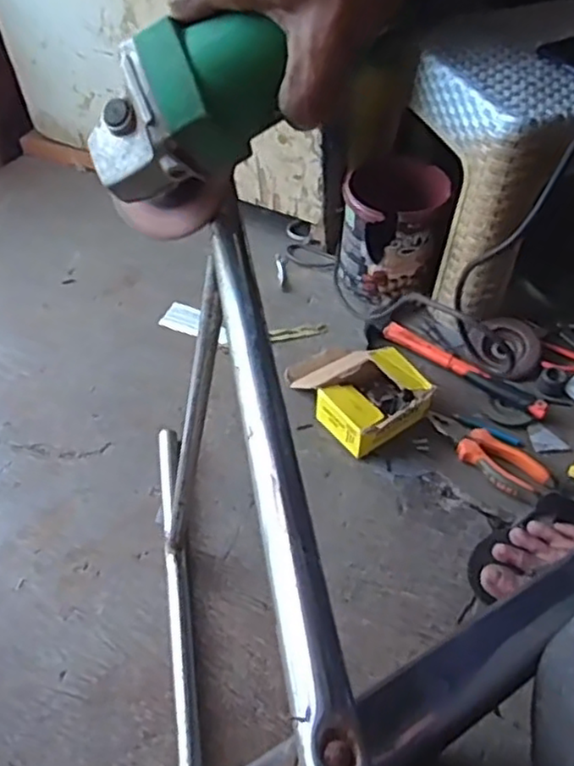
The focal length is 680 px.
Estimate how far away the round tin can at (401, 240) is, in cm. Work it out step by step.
Opposite edges: (388, 155), (388, 303)
True size across the line of sight ~ 20.9 cm
Apparent size = 303 - 155 = 148 px
Distance = focal length * true size / apparent size = 680 * 20.9 / 148 = 96.0 cm
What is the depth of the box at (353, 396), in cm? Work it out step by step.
Opposite edges: (325, 428), (408, 360)
True size across the line of sight ~ 13.3 cm
Apparent size = sqrt((408 - 325)**2 + (428 - 360)**2) = 107 px
Distance = focal length * true size / apparent size = 680 * 13.3 / 107 = 84.5 cm
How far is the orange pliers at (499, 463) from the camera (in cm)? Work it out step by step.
Opposite edges: (432, 411), (543, 494)
True size across the line of sight ~ 16.0 cm
Apparent size = sqrt((543 - 432)**2 + (494 - 411)**2) = 139 px
Distance = focal length * true size / apparent size = 680 * 16.0 / 139 = 78.3 cm
